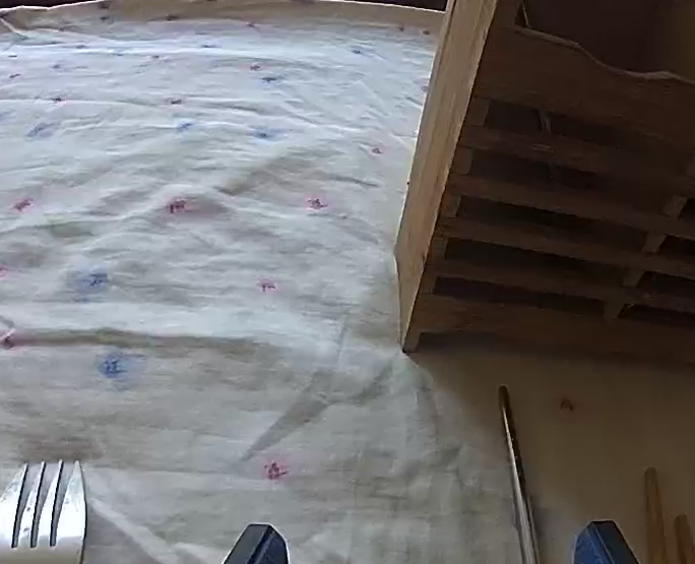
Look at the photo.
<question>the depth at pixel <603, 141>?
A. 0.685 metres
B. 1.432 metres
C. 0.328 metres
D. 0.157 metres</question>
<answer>D.</answer>
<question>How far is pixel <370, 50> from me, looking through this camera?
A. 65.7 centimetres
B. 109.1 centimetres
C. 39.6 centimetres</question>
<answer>C.</answer>
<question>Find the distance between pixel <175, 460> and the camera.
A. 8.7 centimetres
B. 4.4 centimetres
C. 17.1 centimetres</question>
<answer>C.</answer>
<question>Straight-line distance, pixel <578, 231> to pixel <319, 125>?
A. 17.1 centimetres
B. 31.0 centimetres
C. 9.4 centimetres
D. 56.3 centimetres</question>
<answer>A.</answer>
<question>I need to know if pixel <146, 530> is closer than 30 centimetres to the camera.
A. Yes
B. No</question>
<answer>A.</answer>
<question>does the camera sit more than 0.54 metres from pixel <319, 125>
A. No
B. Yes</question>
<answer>A.</answer>
